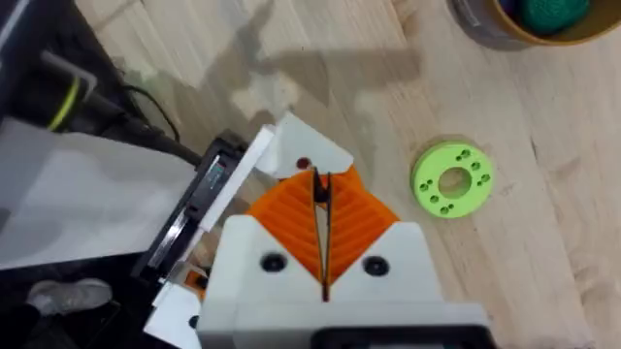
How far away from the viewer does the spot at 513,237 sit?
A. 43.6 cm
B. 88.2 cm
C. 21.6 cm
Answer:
A
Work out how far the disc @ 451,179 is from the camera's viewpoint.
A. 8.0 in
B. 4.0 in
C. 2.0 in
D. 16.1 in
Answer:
D
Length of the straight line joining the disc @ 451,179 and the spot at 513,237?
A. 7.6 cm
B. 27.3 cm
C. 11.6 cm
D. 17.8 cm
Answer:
C
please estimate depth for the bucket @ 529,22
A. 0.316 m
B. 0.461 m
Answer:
A
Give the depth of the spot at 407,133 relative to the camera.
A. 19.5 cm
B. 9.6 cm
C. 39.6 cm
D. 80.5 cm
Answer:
C
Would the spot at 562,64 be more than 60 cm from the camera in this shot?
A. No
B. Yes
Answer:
A
